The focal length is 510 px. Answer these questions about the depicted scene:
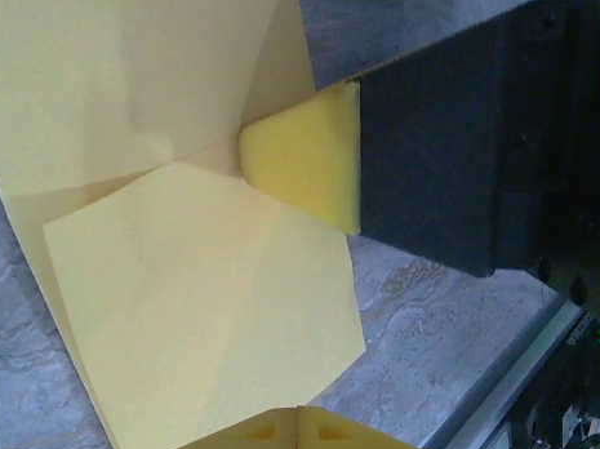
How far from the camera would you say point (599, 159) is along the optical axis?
0.368 ft

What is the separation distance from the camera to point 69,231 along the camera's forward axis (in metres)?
0.111

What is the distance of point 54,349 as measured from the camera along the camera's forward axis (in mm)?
112

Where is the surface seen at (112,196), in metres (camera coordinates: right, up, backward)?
(-0.044, 0.006, -0.118)

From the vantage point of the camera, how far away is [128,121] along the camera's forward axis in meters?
0.119

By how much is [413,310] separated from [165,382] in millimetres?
116

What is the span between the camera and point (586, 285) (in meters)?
0.113

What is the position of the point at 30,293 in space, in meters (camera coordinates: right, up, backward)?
(-0.059, -0.015, -0.107)

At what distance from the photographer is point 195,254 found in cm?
13.6

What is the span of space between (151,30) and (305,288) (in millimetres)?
89

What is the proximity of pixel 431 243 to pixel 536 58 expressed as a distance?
0.154ft

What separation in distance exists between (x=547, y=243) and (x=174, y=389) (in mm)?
105

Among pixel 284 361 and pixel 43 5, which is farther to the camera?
pixel 284 361

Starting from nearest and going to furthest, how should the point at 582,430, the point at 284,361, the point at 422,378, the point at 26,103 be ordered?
the point at 26,103 → the point at 284,361 → the point at 422,378 → the point at 582,430

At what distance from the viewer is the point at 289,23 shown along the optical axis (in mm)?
149

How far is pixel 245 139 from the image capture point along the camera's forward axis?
5.31 inches

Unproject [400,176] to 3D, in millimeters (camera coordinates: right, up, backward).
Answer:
(23, 11, -115)

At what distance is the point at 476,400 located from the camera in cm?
27.2

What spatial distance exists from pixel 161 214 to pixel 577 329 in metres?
0.329

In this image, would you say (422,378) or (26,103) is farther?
(422,378)

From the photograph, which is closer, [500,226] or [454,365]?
[500,226]

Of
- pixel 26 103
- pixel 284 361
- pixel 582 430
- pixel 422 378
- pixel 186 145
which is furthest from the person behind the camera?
pixel 582 430

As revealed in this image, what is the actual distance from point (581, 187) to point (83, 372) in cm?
12.4
